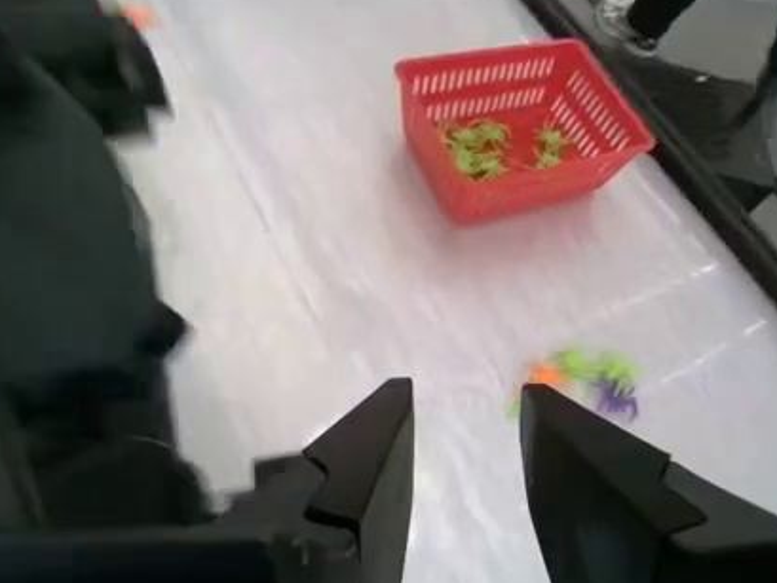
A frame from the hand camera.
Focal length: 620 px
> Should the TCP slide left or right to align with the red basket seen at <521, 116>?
right
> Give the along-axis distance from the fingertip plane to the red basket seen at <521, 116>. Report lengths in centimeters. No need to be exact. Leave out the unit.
39
